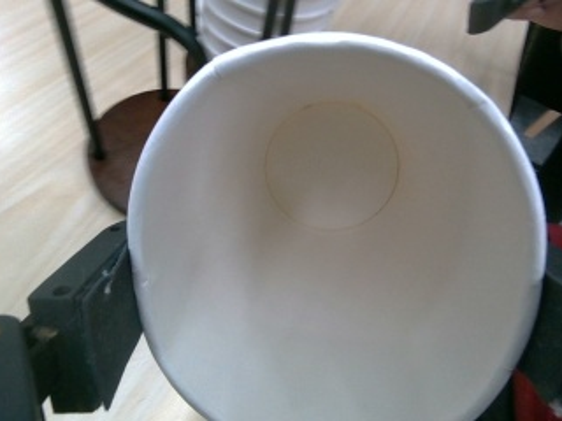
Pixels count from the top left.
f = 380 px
Prompt: Give the depth of the spot at pixel 158,213 relative to the camera. Roughly is fine.
Response: 0.08 m

Prompt: Now determine: the spot at pixel 487,330 or the spot at pixel 113,179, which is farther from the camera?
Response: The spot at pixel 113,179

Prompt: Could you figure out which of the spot at pixel 490,381 and the spot at pixel 266,355 is farther away?
Response: The spot at pixel 266,355

Prompt: distance from camera to the spot at pixel 473,271? Roughly is fine.
Response: 0.08 m

